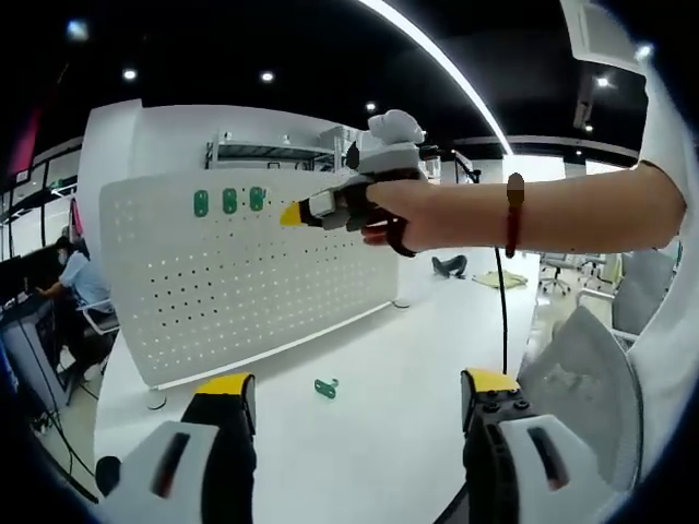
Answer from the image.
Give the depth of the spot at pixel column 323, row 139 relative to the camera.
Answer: I'd say 2946mm.
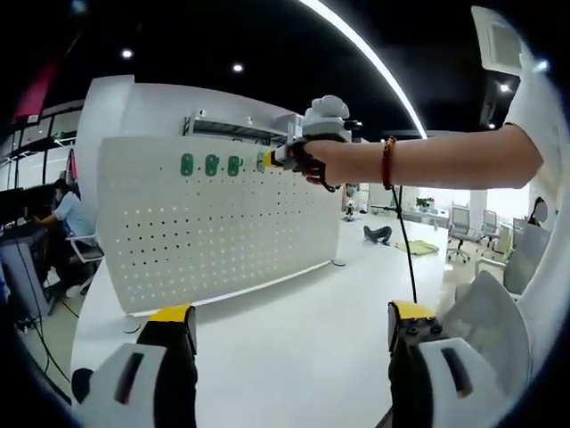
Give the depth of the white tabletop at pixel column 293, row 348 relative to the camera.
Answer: I'd say 282mm.
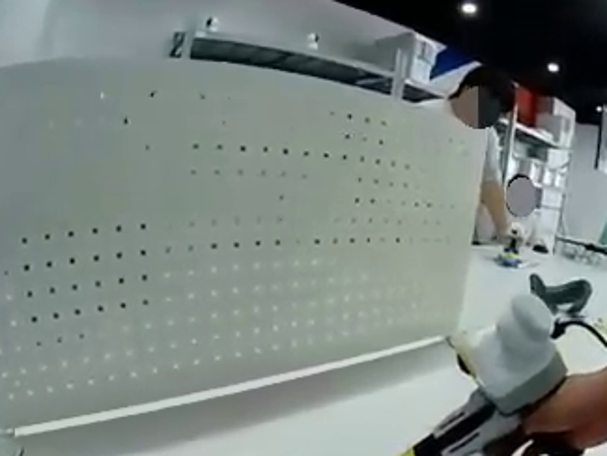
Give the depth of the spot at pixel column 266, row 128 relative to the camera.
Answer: I'd say 425mm.
